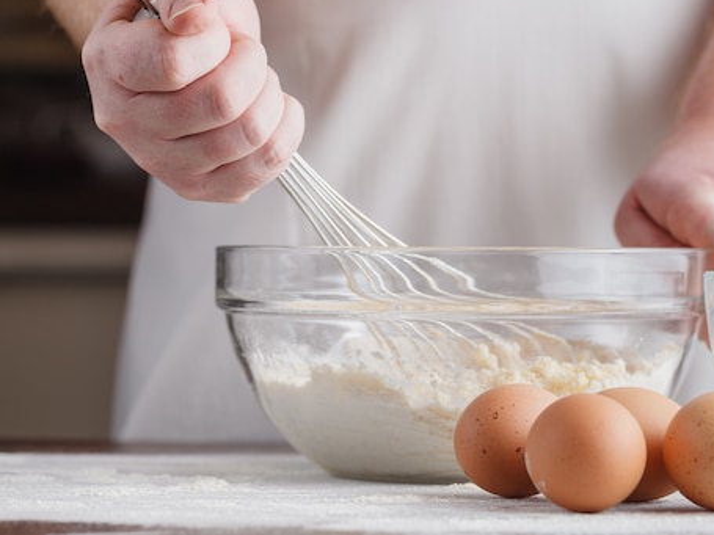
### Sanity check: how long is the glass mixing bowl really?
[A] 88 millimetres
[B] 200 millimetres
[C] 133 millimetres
B

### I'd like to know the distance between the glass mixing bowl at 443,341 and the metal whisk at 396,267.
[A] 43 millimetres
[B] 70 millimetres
A

